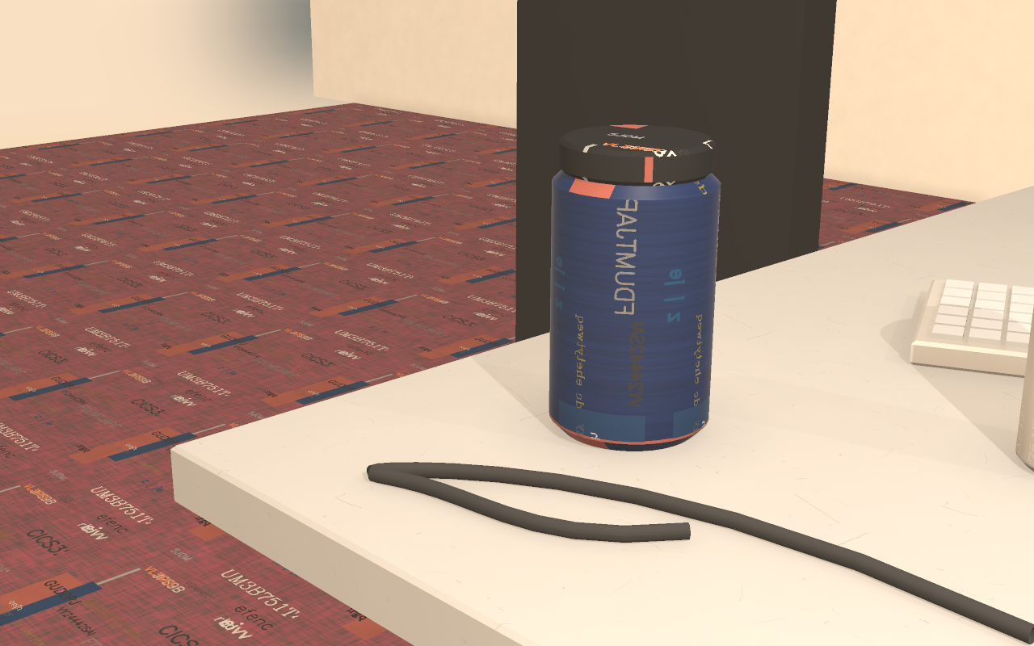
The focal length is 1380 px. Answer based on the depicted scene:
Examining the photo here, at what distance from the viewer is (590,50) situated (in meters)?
2.158

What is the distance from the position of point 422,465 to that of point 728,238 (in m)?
1.494

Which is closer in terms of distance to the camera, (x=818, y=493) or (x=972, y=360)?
(x=818, y=493)

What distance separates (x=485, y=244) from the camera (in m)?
3.721

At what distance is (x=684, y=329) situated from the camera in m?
0.614

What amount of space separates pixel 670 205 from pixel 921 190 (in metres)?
3.954

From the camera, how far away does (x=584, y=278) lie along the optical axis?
609mm

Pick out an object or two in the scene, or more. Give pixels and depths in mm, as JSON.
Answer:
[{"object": "jar", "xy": [632, 285], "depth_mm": 601}]

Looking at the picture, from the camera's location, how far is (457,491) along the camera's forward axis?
574 millimetres

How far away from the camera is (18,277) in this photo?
11.134 ft

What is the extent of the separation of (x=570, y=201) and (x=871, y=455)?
0.180 metres

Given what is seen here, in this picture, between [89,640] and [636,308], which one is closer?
[636,308]

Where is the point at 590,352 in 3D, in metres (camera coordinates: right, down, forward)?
(0.033, 0.013, 0.617)

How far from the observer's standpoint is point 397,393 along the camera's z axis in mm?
700

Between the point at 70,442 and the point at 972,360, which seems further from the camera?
the point at 70,442

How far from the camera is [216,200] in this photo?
13.782ft

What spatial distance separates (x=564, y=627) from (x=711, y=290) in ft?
0.651

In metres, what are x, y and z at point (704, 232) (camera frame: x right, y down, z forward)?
(0.083, -0.040, 0.607)
